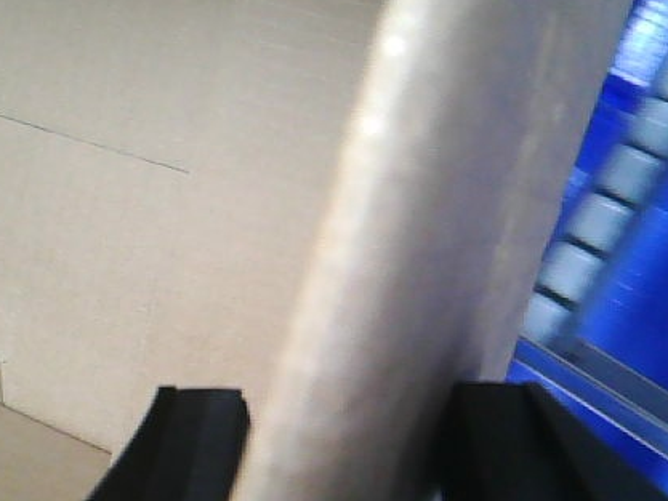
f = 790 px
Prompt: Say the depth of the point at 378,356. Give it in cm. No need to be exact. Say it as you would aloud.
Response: eight centimetres

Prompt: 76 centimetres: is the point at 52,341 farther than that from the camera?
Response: no

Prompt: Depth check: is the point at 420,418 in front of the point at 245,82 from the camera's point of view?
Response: yes

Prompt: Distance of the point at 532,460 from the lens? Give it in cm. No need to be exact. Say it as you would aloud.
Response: ten centimetres

